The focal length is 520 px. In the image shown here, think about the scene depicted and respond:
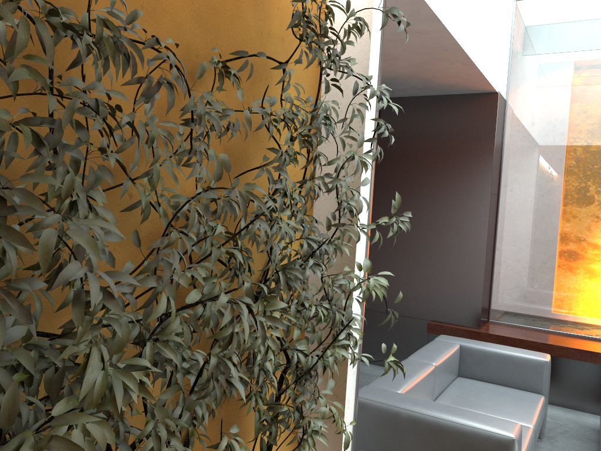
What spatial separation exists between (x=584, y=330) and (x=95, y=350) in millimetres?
5425

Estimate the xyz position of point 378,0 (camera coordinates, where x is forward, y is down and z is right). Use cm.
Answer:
(251, -108, 37)

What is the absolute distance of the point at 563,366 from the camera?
194 inches

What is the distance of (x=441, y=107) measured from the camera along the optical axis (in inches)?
216

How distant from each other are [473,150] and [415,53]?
5.19 feet

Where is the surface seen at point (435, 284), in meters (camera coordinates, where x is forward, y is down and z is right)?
(5.52, 0.63, 1.43)

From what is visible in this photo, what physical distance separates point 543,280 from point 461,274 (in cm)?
88

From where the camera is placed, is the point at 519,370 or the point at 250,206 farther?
the point at 519,370

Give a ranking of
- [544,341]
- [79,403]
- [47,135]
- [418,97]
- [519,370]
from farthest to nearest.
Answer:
[418,97]
[544,341]
[519,370]
[47,135]
[79,403]

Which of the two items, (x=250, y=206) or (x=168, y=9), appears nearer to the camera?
(x=168, y=9)

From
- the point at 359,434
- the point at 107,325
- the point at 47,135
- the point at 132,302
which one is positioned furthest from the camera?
the point at 359,434

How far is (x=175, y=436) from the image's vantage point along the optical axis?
4.01 feet

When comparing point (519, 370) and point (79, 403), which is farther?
point (519, 370)

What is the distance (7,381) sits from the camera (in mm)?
970

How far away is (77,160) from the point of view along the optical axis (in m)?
1.21

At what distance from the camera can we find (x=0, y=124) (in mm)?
954

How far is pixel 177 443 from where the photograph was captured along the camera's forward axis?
4.00ft

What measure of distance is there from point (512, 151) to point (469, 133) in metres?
0.61

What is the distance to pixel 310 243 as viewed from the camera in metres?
2.03

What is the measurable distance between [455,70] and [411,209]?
5.38 ft

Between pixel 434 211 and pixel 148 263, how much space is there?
15.6ft

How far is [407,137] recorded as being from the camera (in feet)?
18.6

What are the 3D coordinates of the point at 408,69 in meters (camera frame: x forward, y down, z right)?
(4.61, -1.38, 0.95)
